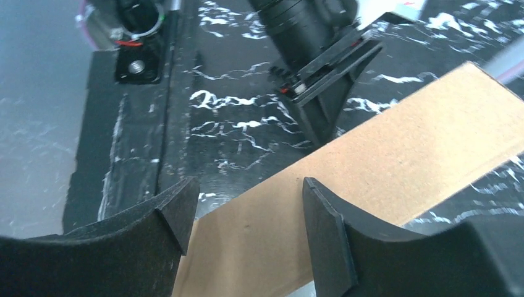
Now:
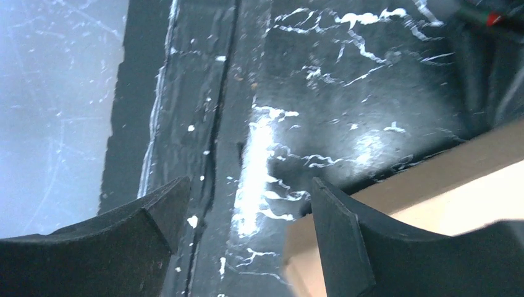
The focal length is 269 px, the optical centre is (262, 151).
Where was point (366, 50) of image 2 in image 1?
[255, 144]
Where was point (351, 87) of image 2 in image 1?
[250, 170]
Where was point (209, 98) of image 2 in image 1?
[147, 191]
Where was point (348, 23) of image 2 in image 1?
[241, 127]
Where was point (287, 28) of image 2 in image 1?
[201, 135]
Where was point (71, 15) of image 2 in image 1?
[31, 140]
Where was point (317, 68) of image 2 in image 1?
[225, 160]
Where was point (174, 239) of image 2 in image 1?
on the gripper
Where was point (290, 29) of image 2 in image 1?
[202, 135]
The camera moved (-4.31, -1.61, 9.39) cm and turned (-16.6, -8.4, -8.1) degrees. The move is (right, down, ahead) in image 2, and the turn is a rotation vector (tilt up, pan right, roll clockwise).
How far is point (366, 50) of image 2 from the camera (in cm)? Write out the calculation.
Match in image 1: (255, 144)
Lens distortion: small
Corrected for the turn = (255, 144) rotated by (16.6, 8.4, 8.1) degrees = (302, 65)
Parallax in x = 302 − 366 = -64 px
Pixels from centre = 302 − 262 = 40 px
Depth = (focal length × move right − pixels from centre × move ahead) / parallax = (269 × (-4.31) − 40 × 9.39) / (-64) = (-1159.39 − 375.6) / (-64) = -1534.99 / (-64) = 24.0 cm
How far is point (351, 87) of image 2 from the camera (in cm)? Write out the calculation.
Match in image 1: (250, 170)
Lens distortion: small
Corrected for the turn = (250, 170) rotated by (16.6, 8.4, 8.1) degrees = (293, 92)
Parallax in x = 293 − 351 = -58 px
Pixels from centre = 293 − 262 = 31 px
Depth = (focal length × move right − pixels from centre × move ahead) / parallax = (269 × (-4.31) − 31 × 9.39) / (-58) = (-1159.39 − 291.09) / (-58) = -1450.48 / (-58) = 25.0 cm
